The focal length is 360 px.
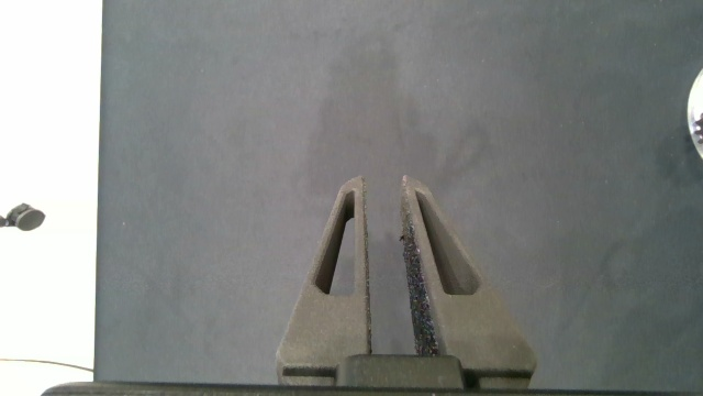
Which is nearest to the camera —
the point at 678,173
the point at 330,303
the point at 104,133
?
the point at 330,303

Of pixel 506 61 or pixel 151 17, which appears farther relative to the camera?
pixel 151 17

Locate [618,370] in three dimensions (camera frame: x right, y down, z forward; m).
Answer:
(0.214, 0.138, 0.282)

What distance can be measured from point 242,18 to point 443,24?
7.18 inches

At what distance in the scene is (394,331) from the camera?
29.5 centimetres

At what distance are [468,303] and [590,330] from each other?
28.3 cm

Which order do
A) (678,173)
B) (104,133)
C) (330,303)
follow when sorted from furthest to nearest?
(104,133)
(678,173)
(330,303)

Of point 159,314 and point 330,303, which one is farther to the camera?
point 159,314

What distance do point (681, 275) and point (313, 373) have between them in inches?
13.76

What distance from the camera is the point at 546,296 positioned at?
0.953 ft

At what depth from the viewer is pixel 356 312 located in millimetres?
73

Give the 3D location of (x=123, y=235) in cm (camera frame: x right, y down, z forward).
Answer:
(-20.4, 3.4, 31.7)

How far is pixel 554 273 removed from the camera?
0.291m

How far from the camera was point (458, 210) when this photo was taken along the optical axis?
301 mm

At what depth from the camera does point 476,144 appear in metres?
0.304

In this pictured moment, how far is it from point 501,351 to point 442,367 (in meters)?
0.014

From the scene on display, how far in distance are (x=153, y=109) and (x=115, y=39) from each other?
0.080 m

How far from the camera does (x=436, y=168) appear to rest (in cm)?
30.4

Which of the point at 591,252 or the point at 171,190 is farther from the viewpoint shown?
the point at 171,190

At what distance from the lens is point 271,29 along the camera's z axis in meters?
0.323

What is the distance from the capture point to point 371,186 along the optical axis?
1.005 feet

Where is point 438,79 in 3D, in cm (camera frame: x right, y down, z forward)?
(7.6, -10.3, 31.0)
